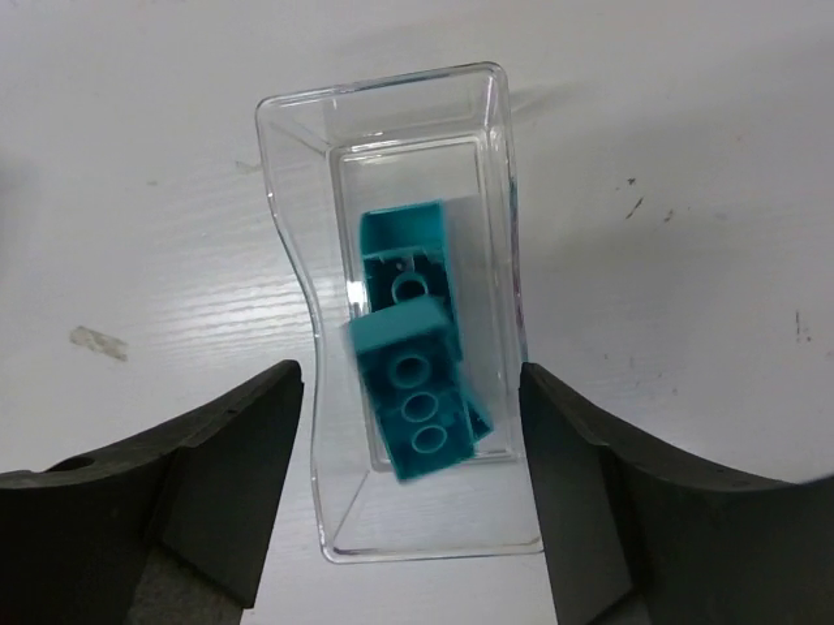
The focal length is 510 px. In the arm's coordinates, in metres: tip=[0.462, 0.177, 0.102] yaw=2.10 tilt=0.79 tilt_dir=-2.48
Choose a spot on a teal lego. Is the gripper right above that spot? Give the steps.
Teal lego: at (415, 404)
Spot straight below the gripper: (418, 362)
Gap right in the picture ~ -0.002 m
Gap up in the picture ~ -0.015 m
Picture right, in the arm's axes = (cos(yaw), sin(yaw)) = (cos(2.10), sin(2.10)) = (-0.505, 0.863)
Picture up, in the arm's axes = (-sin(yaw), cos(yaw)) = (-0.863, -0.505)
Move = gap right * picture right + gap up * picture up = -0.002 * (-0.505, 0.863) + (-0.015) * (-0.863, -0.505) = (0.014, 0.006) m
Target = tip + move = (0.462, 0.177) + (0.014, 0.006) = (0.476, 0.183) m
Distance to move = sqrt(0.014**2 + 0.006**2) = 0.015 m
Lined up (within 0.02 m)? 0.015 < 0.02, so yes
